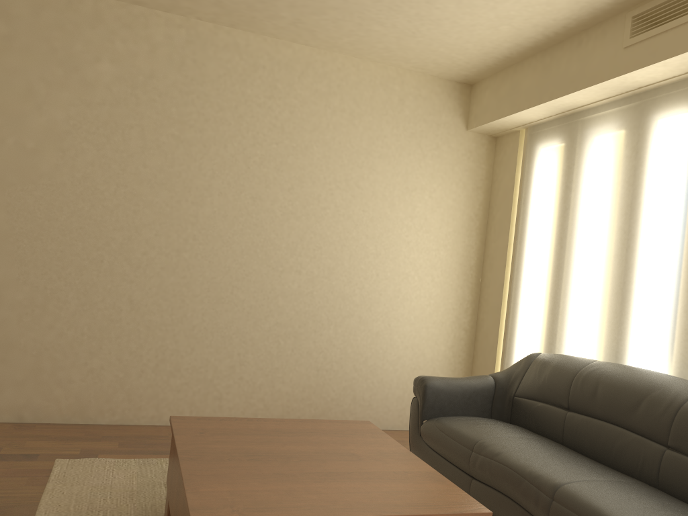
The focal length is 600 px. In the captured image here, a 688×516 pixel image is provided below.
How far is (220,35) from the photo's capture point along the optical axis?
446cm

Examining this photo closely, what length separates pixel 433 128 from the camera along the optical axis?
5.06m

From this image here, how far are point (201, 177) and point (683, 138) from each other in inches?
125

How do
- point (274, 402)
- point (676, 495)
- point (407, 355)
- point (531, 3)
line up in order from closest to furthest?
point (676, 495) < point (531, 3) < point (274, 402) < point (407, 355)

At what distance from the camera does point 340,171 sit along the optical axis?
4.79 m

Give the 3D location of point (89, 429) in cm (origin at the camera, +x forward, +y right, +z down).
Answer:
(408, -175, 118)

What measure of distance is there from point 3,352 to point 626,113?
14.4ft

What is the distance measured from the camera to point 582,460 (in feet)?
9.78

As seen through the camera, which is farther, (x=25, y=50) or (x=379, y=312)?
(x=379, y=312)

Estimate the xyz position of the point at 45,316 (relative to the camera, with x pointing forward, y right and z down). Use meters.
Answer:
(4.10, -2.06, 0.40)

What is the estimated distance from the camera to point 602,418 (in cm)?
317

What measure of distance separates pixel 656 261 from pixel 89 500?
132 inches

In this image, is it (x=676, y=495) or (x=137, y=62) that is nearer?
(x=676, y=495)

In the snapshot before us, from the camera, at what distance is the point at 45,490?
301 cm

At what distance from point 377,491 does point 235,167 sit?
2.95 metres

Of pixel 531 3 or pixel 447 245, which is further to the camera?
pixel 447 245

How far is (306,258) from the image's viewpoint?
4709 mm

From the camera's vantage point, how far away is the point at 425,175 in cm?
505

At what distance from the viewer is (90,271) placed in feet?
13.8

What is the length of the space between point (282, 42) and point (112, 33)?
1.23 meters

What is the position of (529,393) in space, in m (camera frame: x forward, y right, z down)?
(3.75, 1.17, 0.85)

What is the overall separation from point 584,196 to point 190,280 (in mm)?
2875

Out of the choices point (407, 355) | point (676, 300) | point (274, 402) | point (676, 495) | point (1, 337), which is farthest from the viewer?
point (407, 355)
